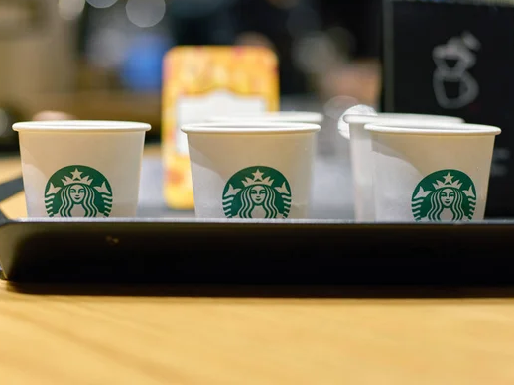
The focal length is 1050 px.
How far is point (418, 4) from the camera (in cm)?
60.7
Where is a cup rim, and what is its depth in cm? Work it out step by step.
Position in the image: (80, 126)
Endpoints: (13, 126), (150, 126)
Span in pixels = 150 - 13 = 137 px
True span ≈ 6.3 cm
Depth = focal length * true span / span in pixels = 1050 * 6.3 / 137 = 48.3 cm
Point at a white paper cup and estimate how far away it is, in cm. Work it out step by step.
Position in the image: (81, 168)
Endpoints: (22, 167), (140, 168)
Span in pixels = sqrt((140 - 22)^2 + (168 - 167)^2) = 118 px
True span ≈ 5.4 cm
Depth = focal length * true span / span in pixels = 1050 * 5.4 / 118 = 48.1 cm
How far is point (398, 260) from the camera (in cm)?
44.6
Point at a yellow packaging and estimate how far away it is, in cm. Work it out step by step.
Position in the image: (207, 97)
Endpoints: (164, 196), (245, 46)
Span in pixels = sqrt((245 - 164)^2 + (196 - 46)^2) = 170 px
True span ≈ 11.6 cm
Depth = focal length * true span / span in pixels = 1050 * 11.6 / 170 = 71.6 cm
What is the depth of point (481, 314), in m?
0.421
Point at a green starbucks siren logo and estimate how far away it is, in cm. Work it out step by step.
Position in the image: (257, 193)
Endpoints: (222, 195), (291, 192)
Span in pixels = sqrt((291 - 222)^2 + (195 - 192)^2) = 69 px
True span ≈ 3.1 cm
Depth = focal length * true span / span in pixels = 1050 * 3.1 / 69 = 47.2 cm
